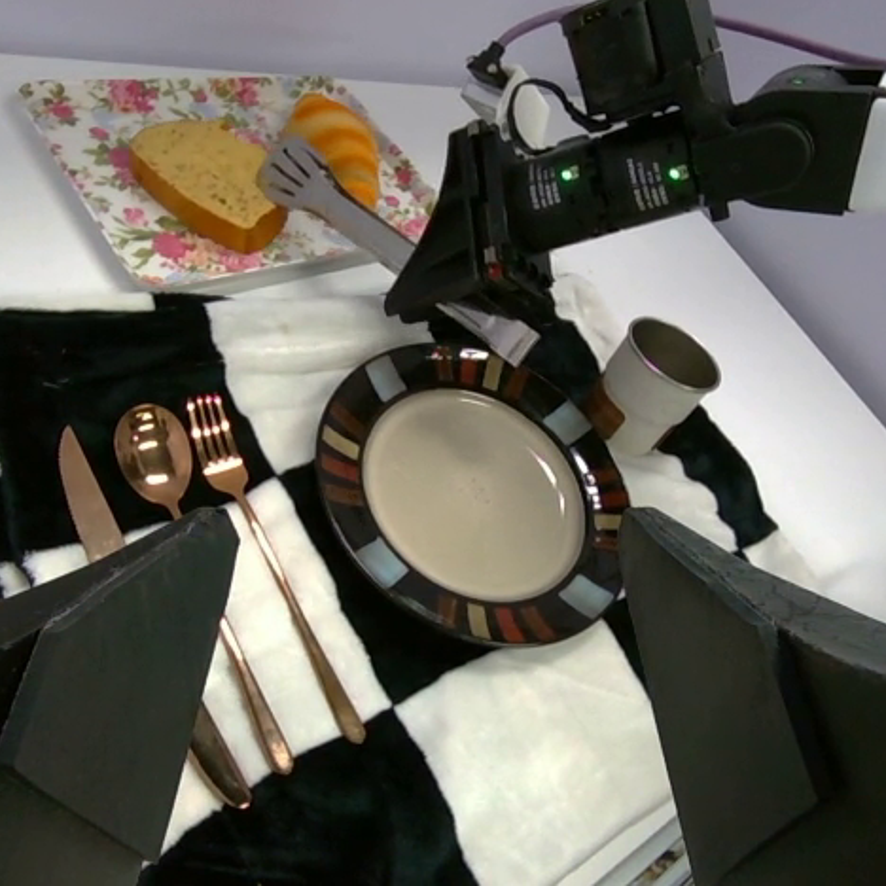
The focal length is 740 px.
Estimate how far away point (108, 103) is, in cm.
56.9
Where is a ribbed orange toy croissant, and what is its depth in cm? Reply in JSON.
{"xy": [326, 124], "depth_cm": 60.0}
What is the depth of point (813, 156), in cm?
35.4
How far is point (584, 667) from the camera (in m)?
0.45
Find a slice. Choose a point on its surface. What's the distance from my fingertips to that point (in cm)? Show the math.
Where the fingertips would meet: pixel (423, 523), depth ≈ 14.9 cm
Slice: pixel (192, 165), depth ≈ 53.6 cm
Forward = object depth - fingertip depth = 53.6 - 14.9 = 38.7 cm
Right of the fingertips ≈ -18.3 cm
Down from the fingertips ≈ -21.8 cm
Total distance = √(forward² + right² + down²) = √(38.7² + (-18.3)² + (-21.8)²) = 48.0 cm
